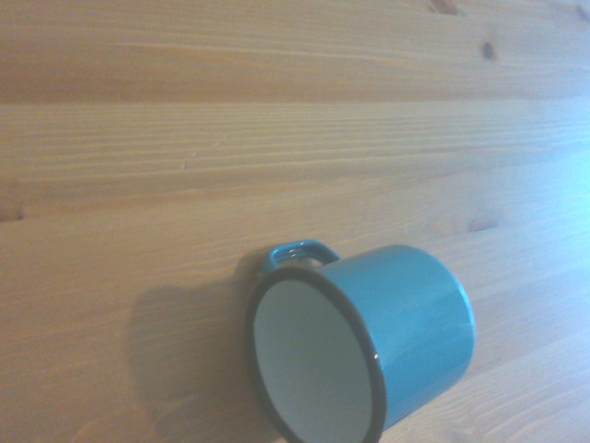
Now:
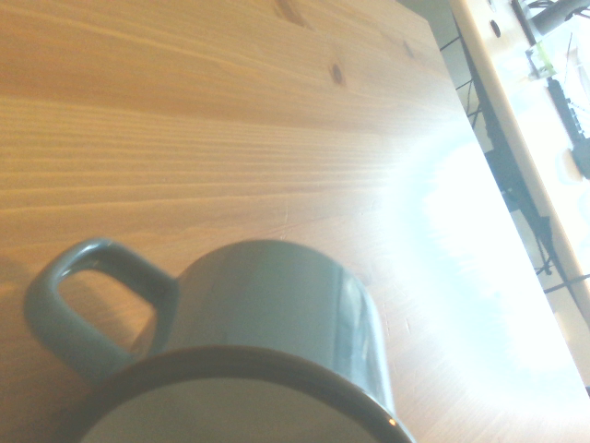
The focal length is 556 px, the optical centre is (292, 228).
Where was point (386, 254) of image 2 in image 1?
[519, 203]
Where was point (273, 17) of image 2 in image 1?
[425, 13]
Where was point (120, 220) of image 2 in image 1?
[294, 172]
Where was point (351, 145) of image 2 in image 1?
[494, 112]
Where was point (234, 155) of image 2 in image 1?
[379, 127]
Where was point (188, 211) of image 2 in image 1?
[340, 168]
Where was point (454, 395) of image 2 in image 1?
[579, 325]
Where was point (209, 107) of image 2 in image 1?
[361, 94]
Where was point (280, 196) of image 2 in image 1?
[416, 156]
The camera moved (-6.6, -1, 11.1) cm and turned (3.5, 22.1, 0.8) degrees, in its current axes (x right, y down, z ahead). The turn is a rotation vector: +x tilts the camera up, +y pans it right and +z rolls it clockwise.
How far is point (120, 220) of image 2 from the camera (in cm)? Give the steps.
Same point in image 1: (294, 172)
Lens distortion: small
Corrected for the turn = (294, 172) rotated by (-3.5, -22.1, -0.8) degrees = (68, 205)
Shift in x = 68 - 120 = -52 px
Pixels from centre = 68 - 292 = -224 px
Depth = (focal length * move right - pixels from centre * move ahead) / shift = (556 * (-6.6) - (-224) * 11.1) / (-52) = (-3669.6 - (-2486.4)) / (-52) = -1183.2 / (-52) = 22.8 cm
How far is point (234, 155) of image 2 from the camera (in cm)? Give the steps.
Same point in image 1: (379, 127)
Lens distortion: small
Corrected for the turn = (379, 127) rotated by (-3.5, -22.1, -0.8) degrees = (160, 161)
Shift in x = 160 - 234 = -74 px
Pixels from centre = 160 - 292 = -132 px
Depth = (focal length * move right - pixels from centre * move ahead) / shift = (556 * (-6.6) - (-132) * 11.1) / (-74) = (-3669.6 - (-1465.2)) / (-74) = -2204.4 / (-74) = 29.8 cm
